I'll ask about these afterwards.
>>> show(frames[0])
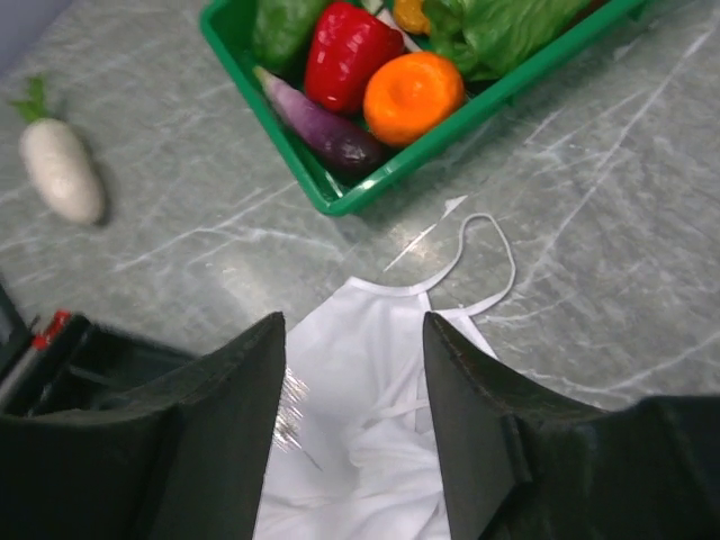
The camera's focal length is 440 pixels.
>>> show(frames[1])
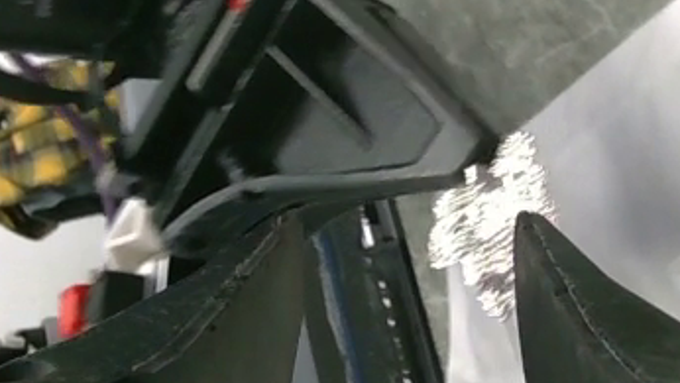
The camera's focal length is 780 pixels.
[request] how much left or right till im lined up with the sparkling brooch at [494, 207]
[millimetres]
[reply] 20 mm right.
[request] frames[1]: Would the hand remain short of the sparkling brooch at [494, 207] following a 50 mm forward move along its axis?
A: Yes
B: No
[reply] B
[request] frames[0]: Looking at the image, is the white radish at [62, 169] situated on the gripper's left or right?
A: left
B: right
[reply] A
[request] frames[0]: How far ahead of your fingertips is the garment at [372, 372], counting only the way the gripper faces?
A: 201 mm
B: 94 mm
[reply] B
